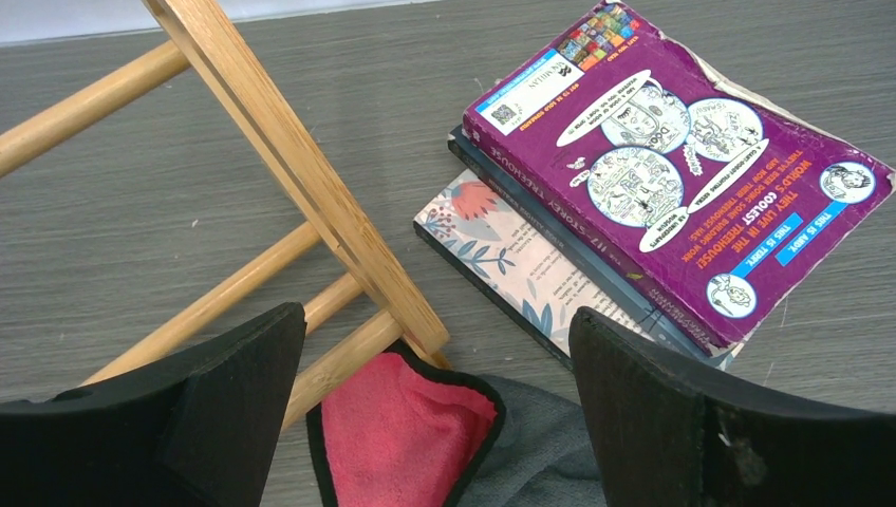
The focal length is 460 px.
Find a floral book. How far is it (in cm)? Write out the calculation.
Position in the image: (489, 243)
Opposite edges: (515, 322), (567, 261)
Apparent size = sqrt((567 - 515)**2 + (322 - 261)**2) = 80 px
Physical size ~ 5.0 cm
Distance from the camera = focal length * physical size / apparent size = 460 * 5.0 / 80 = 28.8 cm
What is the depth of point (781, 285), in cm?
22.3
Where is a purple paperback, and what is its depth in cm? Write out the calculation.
Position in the image: (707, 190)
Opposite edges: (555, 40), (809, 270)
Apparent size = sqrt((809 - 555)**2 + (270 - 40)**2) = 343 px
Physical size ~ 19.6 cm
Distance from the camera = focal length * physical size / apparent size = 460 * 19.6 / 343 = 26.3 cm
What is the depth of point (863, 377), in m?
0.27
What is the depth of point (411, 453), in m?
0.26
